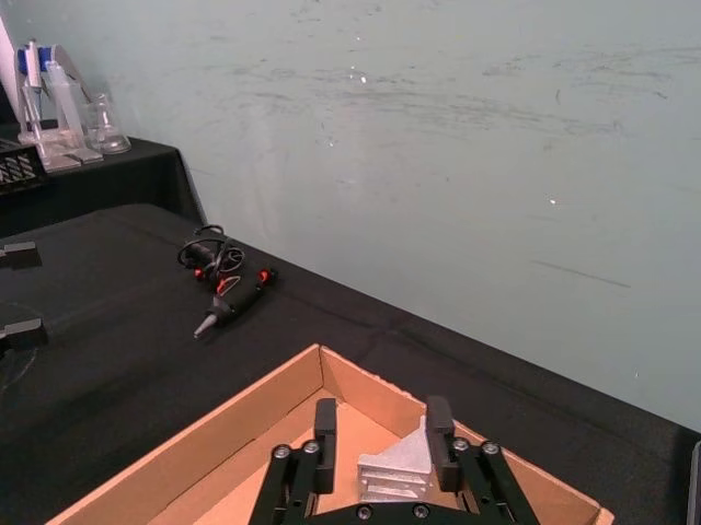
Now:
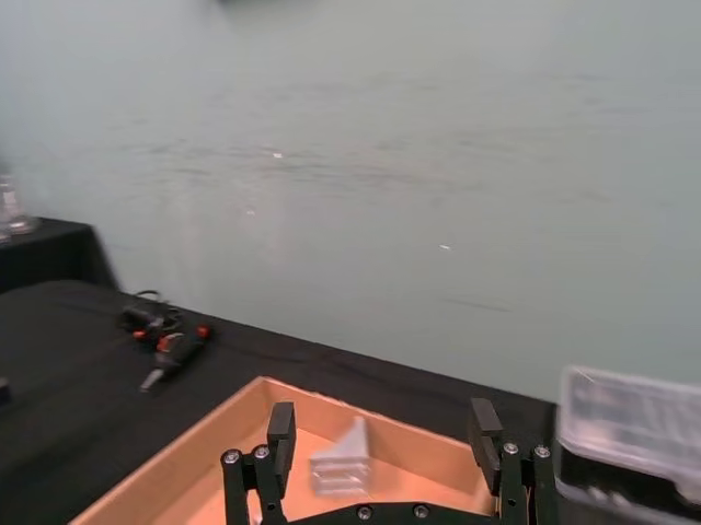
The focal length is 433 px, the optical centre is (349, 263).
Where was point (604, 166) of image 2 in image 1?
out of view
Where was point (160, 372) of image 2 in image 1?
[214, 318]
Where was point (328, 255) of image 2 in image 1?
[411, 199]
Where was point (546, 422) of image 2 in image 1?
[675, 456]
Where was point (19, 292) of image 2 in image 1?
[101, 214]
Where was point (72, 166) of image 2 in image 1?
[161, 87]
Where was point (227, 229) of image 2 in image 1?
[306, 161]
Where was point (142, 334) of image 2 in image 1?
[201, 273]
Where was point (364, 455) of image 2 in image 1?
[425, 469]
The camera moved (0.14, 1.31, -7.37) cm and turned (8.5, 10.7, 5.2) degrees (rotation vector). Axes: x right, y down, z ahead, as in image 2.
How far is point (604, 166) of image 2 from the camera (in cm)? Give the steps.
Match in image 1: out of view, so can't triangulate
Depth ≈ 53.6 cm
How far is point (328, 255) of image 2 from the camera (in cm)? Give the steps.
Match in image 1: (411, 199)
Lens distortion: small
With the camera's turn undone = (411, 199) rotated by (-8.5, -10.7, -5.2) degrees = (326, 262)
Disparity in y = 262 − 255 = 7 px, too small to triangulate
Depth ≈ 80.9 cm
